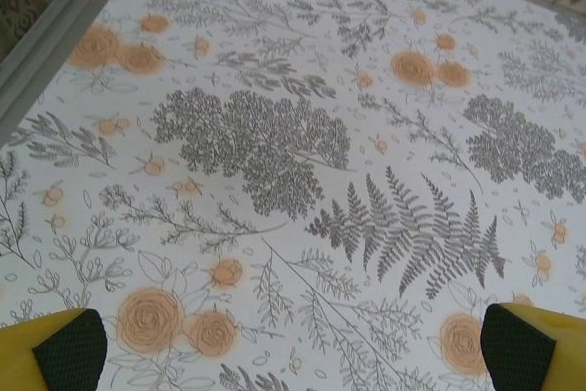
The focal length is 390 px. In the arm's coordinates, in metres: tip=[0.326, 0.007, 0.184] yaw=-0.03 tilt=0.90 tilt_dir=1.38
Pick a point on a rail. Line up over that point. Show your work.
Rail: at (33, 62)
Where the gripper would land: (240, 347)
Error right in the image ≈ -0.174 m
Error up in the image ≈ 0.211 m
Image right, in the arm's axes = (cos(yaw), sin(yaw)) = (cos(-0.03), sin(-0.03)) = (1.000, -0.030)
Image up, in the arm's axes = (-sin(yaw), cos(yaw)) = (0.030, 1.000)
Move = error right · image right + error up · image up = -0.174 · (1.000, -0.030) + 0.211 · (0.030, 1.000) = (-0.168, 0.216) m
Goal = tip + move = (0.326, 0.007) + (-0.168, 0.216) = (0.158, 0.223) m
Distance to move = √((-0.168)² + 0.216²) = 0.274 m
Lined up before moving (within 0.02 m)? 0.274 ≥ 0.02, so no
